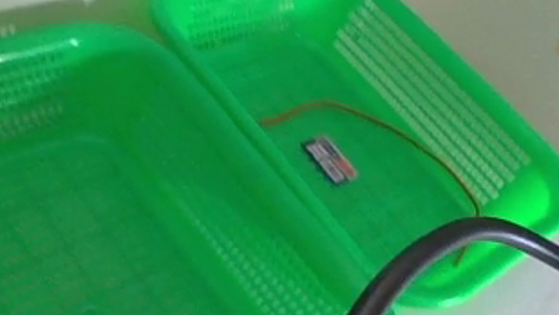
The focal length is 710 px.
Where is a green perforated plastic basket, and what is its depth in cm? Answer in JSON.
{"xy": [284, 31], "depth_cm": 76.2}
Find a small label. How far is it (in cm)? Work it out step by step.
Pixel: (321, 149)
Opposite edges: (312, 140), (349, 182)
Size in the image = sqrt((349 - 312)^2 + (182 - 140)^2) = 56 px
True size ≈ 5.4 cm
Depth = focal length * true size / size in the image = 710 * 5.4 / 56 = 68.5 cm
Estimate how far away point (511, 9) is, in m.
0.772
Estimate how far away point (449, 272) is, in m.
0.531
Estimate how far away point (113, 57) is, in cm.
55.7
